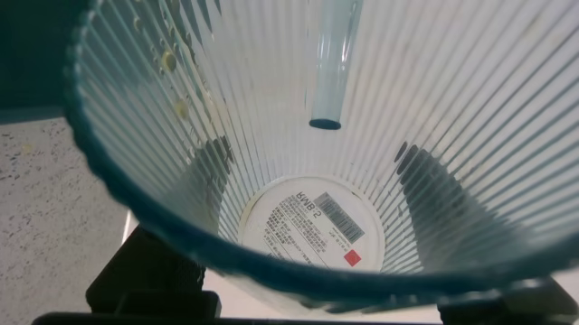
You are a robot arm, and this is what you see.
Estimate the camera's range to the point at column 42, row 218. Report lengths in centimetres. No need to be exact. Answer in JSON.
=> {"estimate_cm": 24}
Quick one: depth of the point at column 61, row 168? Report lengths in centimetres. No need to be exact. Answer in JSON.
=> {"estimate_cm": 24}
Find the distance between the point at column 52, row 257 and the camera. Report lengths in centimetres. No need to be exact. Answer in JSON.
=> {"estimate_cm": 28}
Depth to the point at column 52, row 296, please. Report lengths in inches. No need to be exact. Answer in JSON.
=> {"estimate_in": 12}
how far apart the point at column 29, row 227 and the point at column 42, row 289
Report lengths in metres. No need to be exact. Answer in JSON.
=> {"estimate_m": 0.10}
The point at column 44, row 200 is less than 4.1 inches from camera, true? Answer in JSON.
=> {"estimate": false}
